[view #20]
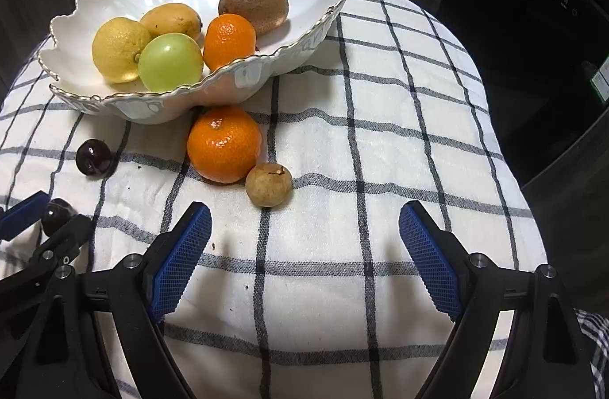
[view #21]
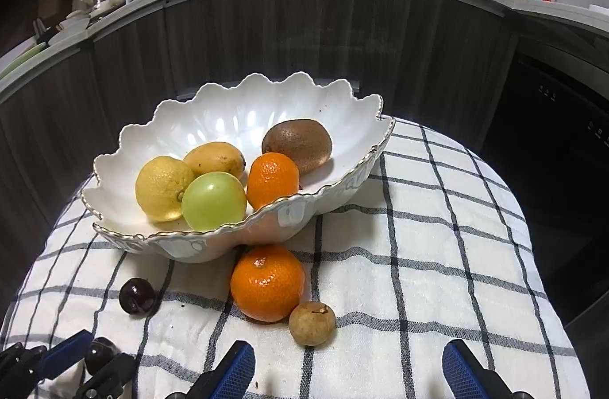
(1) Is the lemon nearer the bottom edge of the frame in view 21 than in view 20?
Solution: yes
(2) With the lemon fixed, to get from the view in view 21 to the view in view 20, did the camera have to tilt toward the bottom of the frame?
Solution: yes
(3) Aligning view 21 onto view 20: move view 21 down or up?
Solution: up
